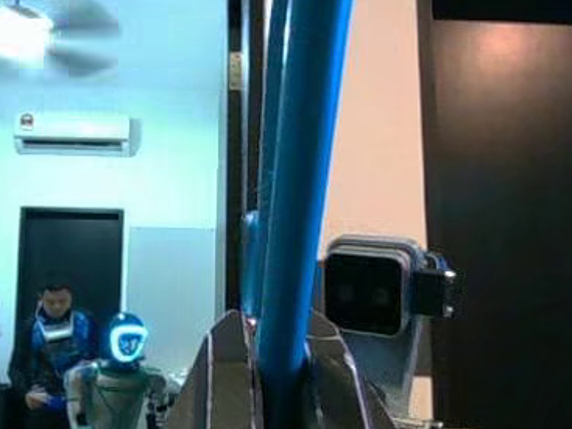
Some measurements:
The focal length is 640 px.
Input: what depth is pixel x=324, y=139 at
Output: The depth is 2.9 inches.
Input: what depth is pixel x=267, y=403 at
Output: The depth is 3.3 inches.
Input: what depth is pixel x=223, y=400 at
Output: The depth is 3.0 inches.
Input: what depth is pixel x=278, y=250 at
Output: The depth is 3.1 inches.
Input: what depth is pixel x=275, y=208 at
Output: The depth is 3.0 inches.
